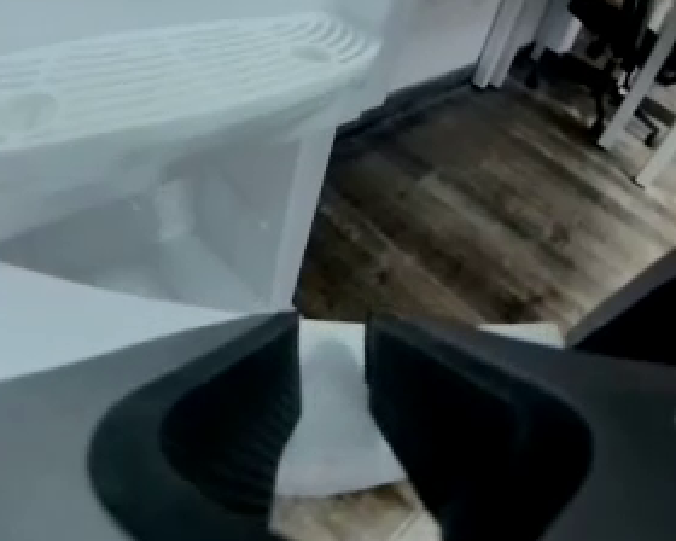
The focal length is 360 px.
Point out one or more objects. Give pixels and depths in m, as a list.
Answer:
- drip tray (109, 95): 0.087 m

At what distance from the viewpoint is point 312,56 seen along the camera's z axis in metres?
0.13

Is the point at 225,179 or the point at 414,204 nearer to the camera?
the point at 225,179

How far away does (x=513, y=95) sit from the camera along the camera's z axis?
126.0 cm

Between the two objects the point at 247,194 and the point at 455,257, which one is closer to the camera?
the point at 247,194

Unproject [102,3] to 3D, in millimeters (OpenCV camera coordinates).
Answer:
(-88, -90, 91)

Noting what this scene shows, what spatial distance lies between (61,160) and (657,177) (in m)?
1.67

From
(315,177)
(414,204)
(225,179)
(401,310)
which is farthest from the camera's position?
(414,204)

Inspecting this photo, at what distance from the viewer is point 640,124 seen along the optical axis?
4.879ft

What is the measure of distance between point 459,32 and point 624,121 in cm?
71.7

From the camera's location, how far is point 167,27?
116mm

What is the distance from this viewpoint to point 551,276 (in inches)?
28.41

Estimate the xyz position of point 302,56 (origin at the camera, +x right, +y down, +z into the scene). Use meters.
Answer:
(-0.014, -0.086, 0.130)

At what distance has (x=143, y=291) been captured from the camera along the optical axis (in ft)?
1.44

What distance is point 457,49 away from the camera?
96.2 cm

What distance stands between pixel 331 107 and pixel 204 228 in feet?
1.16

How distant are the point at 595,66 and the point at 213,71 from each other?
2.01 metres

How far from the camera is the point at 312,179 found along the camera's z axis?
0.31 meters
